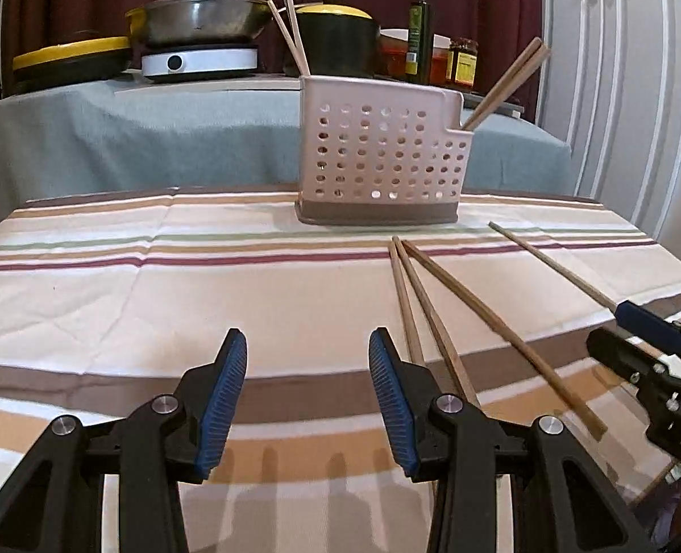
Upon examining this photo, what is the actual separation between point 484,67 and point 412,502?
119.6 cm

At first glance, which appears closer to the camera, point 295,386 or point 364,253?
point 295,386

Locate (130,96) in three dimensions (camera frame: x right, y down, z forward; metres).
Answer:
(-0.356, -0.305, 0.463)

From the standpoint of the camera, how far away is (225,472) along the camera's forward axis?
0.440 feet

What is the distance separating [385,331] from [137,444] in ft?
0.282

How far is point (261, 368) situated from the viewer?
0.189 m

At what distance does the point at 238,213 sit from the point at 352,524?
31.5 centimetres

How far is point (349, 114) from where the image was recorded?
295mm

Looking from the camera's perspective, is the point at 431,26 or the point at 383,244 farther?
the point at 431,26

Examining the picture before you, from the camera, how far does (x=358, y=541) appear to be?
114 millimetres

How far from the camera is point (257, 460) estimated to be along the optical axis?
0.142 metres

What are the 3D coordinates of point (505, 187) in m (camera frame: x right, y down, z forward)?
(0.341, -0.176, 0.647)

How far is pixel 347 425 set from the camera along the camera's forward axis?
0.539ft

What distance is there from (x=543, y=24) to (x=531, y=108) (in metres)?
0.348

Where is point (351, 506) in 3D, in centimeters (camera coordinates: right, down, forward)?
(0.7, 10.0, 12.8)

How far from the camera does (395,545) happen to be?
0.113 metres

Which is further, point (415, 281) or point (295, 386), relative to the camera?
point (415, 281)

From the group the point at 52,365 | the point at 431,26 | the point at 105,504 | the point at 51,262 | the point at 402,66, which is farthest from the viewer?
the point at 402,66

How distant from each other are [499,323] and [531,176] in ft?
1.815

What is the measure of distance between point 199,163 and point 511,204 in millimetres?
482

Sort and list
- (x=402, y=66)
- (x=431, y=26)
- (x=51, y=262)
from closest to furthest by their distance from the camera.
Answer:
(x=51, y=262)
(x=431, y=26)
(x=402, y=66)

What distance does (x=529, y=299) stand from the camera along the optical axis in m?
0.268

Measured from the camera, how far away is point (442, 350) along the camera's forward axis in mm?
212
